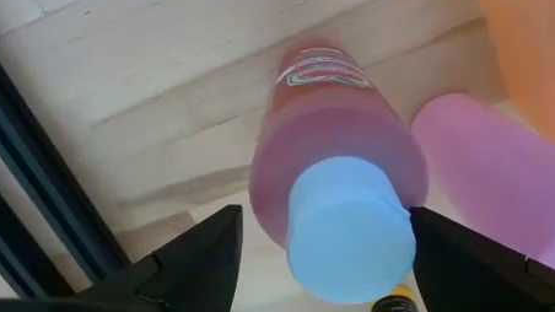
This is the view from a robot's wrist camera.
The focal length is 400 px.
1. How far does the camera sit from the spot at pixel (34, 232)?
About 279 mm.
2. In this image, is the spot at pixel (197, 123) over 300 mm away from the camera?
No.
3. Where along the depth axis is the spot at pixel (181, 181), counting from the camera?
About 262 mm.
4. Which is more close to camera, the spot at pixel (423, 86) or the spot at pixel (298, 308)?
The spot at pixel (423, 86).
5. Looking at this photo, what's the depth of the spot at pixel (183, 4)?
About 218 mm.
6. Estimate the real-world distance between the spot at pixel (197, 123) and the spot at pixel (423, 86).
About 137 mm.
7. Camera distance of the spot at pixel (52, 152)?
About 251 mm.
